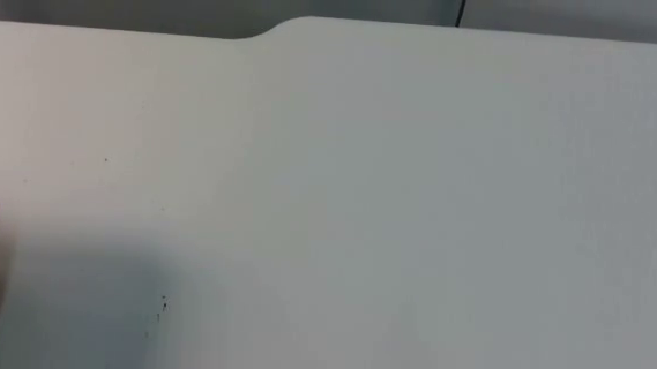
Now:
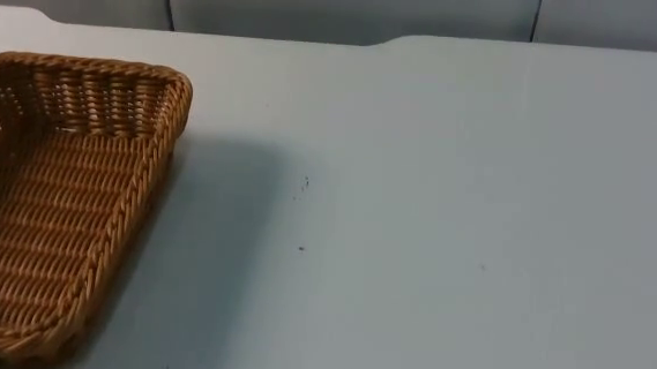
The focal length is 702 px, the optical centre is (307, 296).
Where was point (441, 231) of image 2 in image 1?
out of view
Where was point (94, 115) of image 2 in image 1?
out of view
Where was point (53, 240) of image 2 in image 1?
out of view
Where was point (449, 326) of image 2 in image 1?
out of view
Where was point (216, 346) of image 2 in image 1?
out of view
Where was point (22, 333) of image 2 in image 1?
out of view
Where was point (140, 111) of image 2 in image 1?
out of view
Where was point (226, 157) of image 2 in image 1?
[59, 268]
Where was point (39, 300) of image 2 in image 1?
out of view
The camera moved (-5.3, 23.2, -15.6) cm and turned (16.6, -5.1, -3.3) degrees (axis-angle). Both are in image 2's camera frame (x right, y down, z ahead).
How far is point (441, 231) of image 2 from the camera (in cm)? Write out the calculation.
In image 1: out of view, so can't triangulate
Depth by eye ≈ 55.2 cm
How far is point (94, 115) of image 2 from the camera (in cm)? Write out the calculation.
In image 1: out of view, so can't triangulate
Depth by eye ≈ 62.1 cm
